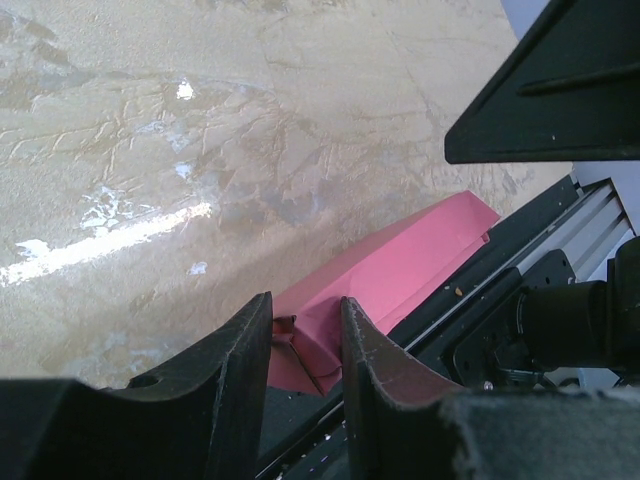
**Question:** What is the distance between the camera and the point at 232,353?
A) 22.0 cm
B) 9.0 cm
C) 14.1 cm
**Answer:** B

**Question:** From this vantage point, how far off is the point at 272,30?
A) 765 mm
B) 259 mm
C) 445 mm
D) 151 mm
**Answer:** B

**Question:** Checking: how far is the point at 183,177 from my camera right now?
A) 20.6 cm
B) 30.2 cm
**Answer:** A

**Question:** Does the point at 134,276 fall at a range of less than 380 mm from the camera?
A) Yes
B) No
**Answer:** A

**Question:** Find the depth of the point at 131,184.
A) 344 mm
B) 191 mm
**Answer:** B

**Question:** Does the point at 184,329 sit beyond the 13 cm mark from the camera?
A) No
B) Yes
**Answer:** B

